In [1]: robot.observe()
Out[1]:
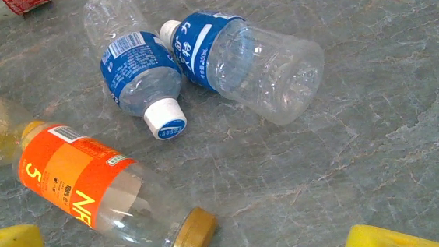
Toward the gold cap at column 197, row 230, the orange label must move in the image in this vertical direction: down.
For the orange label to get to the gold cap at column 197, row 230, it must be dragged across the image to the right.
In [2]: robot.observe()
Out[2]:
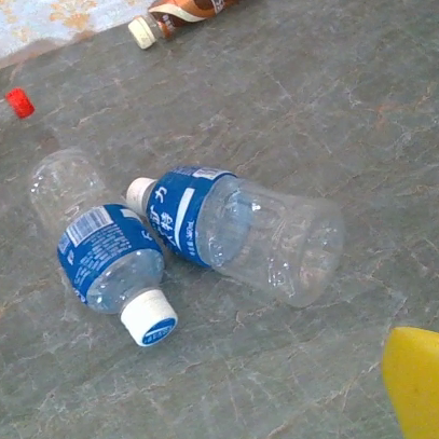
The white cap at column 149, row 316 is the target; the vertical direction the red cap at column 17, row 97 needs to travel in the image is down.
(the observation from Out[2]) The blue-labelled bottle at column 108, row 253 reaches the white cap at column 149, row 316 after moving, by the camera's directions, 26 mm to the right, 36 mm down and 11 mm back.
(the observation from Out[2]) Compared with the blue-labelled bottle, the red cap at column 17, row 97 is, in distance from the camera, farther.
